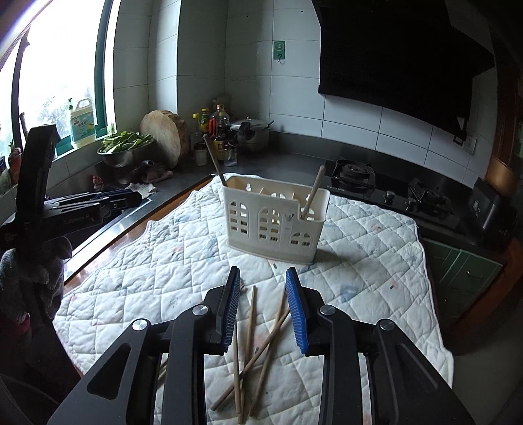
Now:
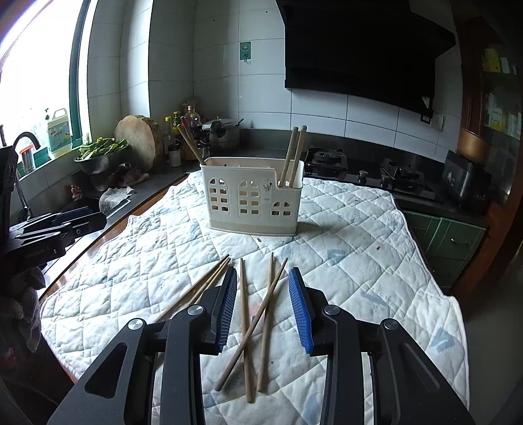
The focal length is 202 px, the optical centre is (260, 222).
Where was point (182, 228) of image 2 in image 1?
[200, 242]
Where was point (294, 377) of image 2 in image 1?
[284, 408]
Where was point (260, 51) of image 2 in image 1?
[294, 52]
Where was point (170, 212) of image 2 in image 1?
[189, 222]
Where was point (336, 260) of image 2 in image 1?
[347, 296]
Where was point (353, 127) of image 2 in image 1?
[385, 140]
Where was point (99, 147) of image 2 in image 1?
[122, 142]
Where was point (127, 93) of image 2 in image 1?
[155, 86]
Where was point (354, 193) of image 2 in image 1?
[378, 218]
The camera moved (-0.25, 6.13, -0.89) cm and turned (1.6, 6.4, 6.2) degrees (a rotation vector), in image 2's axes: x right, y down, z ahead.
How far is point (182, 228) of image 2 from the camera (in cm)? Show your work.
Match in image 1: (200, 242)
Lens distortion: small
With the camera's turn undone = (200, 242) rotated by (-1.6, -6.4, -6.2) degrees = (177, 257)
Disparity in y = 257 - 228 = 29 px
Pixels from centre = 257 - 222 = 35 px
Depth = (focal length * move down - pixels from centre * move ahead) / disparity = (202 * 6.13 - 35 * (-0.89)) / 29 = (1238.26 - (-31.15)) / 29 = 1269.41 / 29 = 43.8 cm
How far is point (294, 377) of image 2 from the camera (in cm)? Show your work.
Match in image 1: (284, 408)
Lens distortion: too large to triangulate
Depth by eye ≈ 18.1 cm
